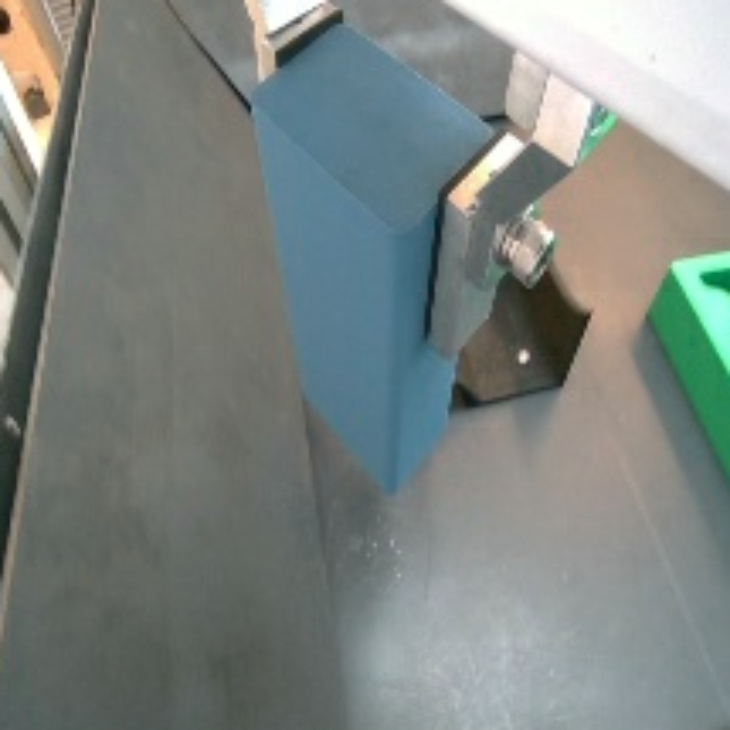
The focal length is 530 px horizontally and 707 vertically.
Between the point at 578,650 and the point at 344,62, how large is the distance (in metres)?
0.351

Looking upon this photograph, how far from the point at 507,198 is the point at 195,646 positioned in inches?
10.33

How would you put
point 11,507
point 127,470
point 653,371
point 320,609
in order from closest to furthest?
1. point 11,507
2. point 127,470
3. point 320,609
4. point 653,371

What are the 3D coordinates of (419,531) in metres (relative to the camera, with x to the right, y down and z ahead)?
(0.041, 0.095, 0.406)

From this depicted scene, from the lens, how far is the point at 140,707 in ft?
0.836

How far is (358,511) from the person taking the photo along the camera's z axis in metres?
0.413

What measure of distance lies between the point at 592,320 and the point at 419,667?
28.9 centimetres

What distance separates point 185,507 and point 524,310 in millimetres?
328

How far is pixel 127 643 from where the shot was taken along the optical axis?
26.3 cm

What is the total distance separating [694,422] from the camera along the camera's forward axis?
0.450 meters

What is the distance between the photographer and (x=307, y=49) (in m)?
0.127

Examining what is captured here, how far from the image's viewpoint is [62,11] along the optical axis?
132.0 cm

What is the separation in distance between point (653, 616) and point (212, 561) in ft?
1.000

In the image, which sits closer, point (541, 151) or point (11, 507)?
point (541, 151)

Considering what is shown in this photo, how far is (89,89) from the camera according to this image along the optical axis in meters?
0.418

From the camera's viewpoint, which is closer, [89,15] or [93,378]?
[93,378]

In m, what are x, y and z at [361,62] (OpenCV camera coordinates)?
(-0.001, -0.054, 0.123)

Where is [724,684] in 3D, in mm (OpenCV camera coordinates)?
(240, 160, 360)

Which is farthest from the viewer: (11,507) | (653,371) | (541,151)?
(653,371)

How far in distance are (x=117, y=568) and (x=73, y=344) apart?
10.6 cm

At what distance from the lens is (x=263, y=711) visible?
0.301 m

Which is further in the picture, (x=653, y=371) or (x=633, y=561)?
(x=653, y=371)

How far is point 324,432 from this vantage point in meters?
0.444
